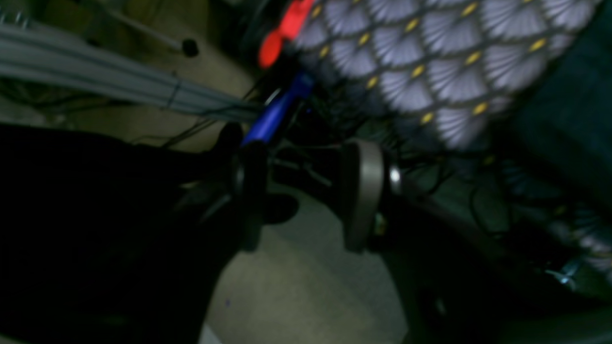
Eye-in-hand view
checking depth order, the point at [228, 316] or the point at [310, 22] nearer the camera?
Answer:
point at [310, 22]
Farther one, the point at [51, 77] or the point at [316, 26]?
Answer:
point at [51, 77]
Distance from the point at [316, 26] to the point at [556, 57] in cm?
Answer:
13.2
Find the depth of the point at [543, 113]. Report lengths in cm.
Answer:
12.4
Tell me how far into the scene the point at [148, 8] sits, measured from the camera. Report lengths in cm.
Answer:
127.5
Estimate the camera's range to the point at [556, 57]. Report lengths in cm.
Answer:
13.3
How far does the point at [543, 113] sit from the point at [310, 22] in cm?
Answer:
14.1
